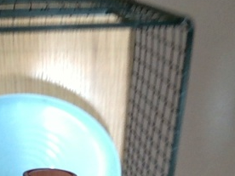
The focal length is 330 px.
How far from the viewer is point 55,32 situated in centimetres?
27.3

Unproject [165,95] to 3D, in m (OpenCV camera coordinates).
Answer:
(0.067, 0.012, 0.490)

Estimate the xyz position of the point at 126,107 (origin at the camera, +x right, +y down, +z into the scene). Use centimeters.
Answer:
(0.8, 1.9, 31.2)

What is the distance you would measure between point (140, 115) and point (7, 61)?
0.27 metres

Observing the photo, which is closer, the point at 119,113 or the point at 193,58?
the point at 119,113

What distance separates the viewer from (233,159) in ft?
1.88

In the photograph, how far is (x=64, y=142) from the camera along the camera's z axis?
0.992ft

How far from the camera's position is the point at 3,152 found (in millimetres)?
292

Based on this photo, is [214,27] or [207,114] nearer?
[214,27]

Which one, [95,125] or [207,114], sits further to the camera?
[207,114]

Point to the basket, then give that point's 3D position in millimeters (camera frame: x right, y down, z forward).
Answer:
(158,132), at (61, 69, 511)

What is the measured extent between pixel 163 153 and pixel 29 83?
30.5 cm

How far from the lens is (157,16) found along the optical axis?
23.5 centimetres

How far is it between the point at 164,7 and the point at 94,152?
0.23 metres

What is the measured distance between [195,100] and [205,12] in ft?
0.41

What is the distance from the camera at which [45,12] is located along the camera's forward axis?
0.840ft

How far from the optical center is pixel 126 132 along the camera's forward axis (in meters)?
0.32

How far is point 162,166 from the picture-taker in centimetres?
53.0
